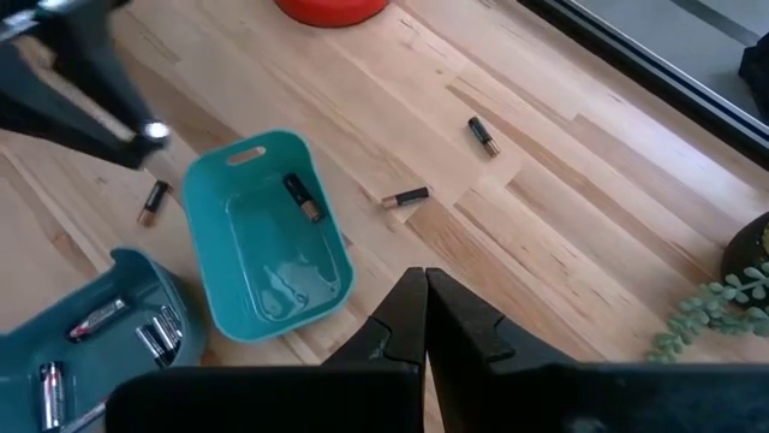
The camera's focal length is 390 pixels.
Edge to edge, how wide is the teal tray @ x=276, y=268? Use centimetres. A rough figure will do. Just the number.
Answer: 12
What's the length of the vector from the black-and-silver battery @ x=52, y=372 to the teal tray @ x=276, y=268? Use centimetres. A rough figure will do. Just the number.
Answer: 19
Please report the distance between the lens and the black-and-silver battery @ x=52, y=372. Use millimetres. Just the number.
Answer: 305
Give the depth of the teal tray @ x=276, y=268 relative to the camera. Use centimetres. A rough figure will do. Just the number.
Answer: 34
